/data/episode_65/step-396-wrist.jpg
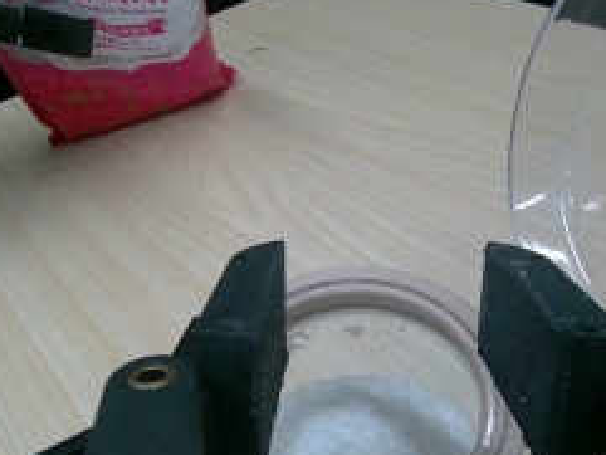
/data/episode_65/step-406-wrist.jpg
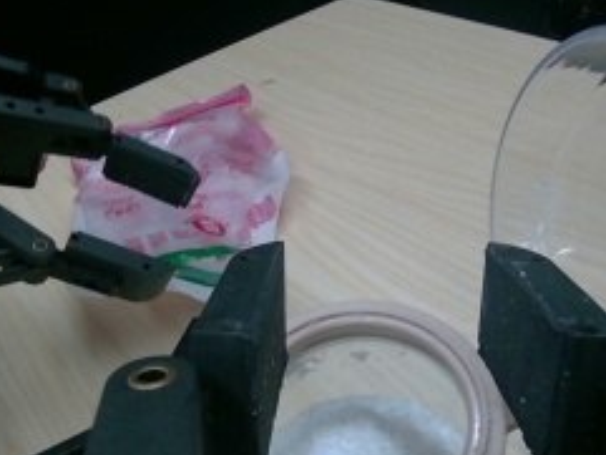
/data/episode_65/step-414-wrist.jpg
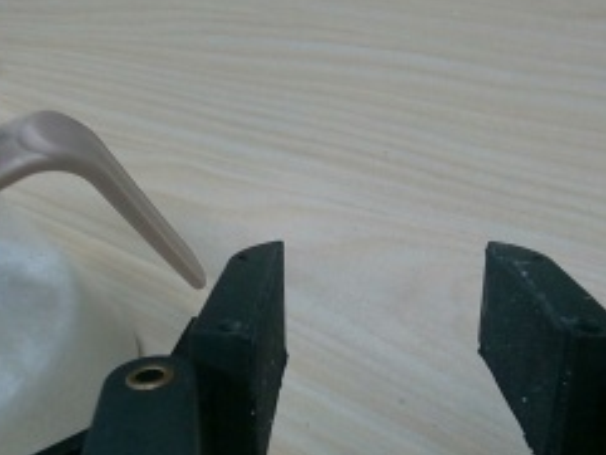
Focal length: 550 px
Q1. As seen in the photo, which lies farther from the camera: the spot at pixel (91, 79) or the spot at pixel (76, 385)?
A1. the spot at pixel (91, 79)

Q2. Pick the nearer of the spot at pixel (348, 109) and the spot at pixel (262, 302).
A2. the spot at pixel (262, 302)

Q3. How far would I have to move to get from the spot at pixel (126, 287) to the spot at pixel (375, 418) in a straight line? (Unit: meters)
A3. 0.106 metres

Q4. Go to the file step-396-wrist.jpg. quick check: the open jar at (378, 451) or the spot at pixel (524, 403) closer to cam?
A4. the spot at pixel (524, 403)

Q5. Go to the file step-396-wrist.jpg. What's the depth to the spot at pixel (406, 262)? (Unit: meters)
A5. 0.279 metres

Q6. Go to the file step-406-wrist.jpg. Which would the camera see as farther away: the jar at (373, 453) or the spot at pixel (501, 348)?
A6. the jar at (373, 453)

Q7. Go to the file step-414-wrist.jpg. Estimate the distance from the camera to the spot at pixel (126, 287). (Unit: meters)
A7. 0.207 metres

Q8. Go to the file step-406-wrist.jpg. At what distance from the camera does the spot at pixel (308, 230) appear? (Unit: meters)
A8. 0.350 metres

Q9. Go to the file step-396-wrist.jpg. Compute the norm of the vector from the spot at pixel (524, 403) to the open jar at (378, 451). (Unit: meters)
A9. 0.052 metres

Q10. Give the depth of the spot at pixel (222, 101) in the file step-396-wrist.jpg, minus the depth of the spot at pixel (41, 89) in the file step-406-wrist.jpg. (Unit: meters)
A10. 0.195 metres

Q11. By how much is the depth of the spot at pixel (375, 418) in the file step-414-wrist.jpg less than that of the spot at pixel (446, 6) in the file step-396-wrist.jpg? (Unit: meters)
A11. 0.367 metres

